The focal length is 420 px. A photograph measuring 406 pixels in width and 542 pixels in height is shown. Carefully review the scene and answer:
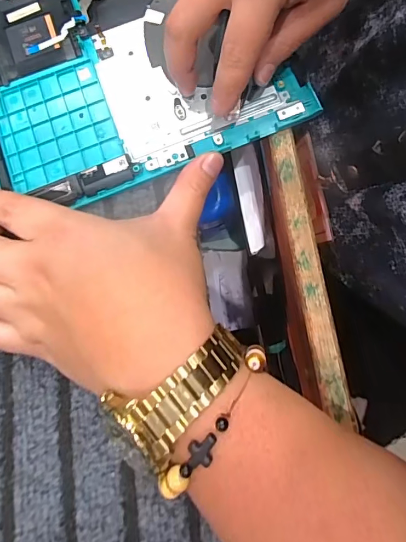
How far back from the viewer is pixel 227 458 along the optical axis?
211 millimetres

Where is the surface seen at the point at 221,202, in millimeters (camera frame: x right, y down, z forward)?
(16, -61, 338)

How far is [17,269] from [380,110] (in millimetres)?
257

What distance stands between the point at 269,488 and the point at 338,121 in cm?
24.9

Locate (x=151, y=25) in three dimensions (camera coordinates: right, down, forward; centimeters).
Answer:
(-3.9, -18.4, 27.9)

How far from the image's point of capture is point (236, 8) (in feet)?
0.647

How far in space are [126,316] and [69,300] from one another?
0.110ft

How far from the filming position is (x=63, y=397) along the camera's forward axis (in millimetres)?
295

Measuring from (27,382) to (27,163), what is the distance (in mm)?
140

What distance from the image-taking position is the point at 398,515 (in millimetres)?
212

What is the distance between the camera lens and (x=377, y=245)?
0.986ft

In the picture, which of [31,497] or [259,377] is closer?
[259,377]

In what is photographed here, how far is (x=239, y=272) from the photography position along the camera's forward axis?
1.431ft

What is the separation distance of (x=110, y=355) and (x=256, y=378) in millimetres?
71

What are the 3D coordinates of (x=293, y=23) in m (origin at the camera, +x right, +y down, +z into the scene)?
(0.055, -0.148, 0.218)

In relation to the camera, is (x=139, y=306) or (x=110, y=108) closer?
(x=139, y=306)

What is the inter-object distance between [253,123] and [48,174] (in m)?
0.146

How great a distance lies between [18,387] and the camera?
29.8cm

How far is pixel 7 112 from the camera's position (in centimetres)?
29.3

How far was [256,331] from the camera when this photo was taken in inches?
17.61

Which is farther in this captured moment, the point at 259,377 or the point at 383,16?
the point at 383,16
